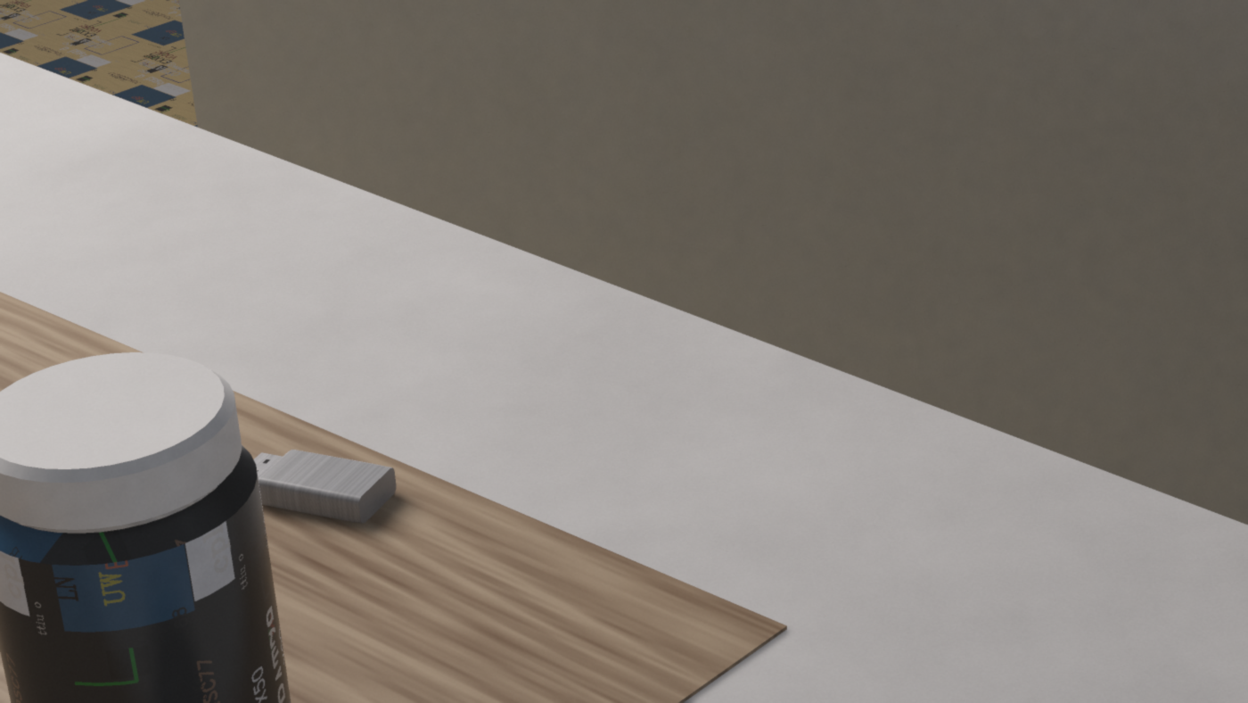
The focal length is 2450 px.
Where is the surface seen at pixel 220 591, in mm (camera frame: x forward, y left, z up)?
(515, 85, -50)

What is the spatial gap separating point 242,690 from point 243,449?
0.171 ft

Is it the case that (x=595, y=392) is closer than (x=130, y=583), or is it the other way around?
(x=130, y=583)

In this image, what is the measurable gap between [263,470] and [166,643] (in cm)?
16.7

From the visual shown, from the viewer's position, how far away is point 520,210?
1194 millimetres

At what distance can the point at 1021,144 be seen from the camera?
0.949 meters

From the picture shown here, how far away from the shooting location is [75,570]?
499mm

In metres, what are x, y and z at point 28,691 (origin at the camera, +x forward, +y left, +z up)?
(0.522, 0.127, -0.072)

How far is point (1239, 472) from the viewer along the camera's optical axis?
3.051 ft

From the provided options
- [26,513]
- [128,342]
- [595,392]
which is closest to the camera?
[26,513]

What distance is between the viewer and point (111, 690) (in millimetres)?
513

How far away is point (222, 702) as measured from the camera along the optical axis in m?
0.524

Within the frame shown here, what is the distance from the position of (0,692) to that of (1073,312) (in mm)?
500

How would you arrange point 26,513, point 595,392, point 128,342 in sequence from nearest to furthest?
point 26,513, point 595,392, point 128,342

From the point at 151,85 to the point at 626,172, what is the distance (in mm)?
1907

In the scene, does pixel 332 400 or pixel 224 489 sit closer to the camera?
pixel 224 489

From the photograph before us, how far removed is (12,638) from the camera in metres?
0.517

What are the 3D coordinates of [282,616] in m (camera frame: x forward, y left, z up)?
(0.620, 0.086, -0.067)

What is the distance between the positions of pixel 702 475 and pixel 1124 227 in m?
0.315

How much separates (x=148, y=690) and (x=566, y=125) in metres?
0.659

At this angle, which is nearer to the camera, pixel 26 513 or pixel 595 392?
pixel 26 513

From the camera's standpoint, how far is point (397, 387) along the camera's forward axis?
2.398 ft

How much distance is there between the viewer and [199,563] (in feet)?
1.667
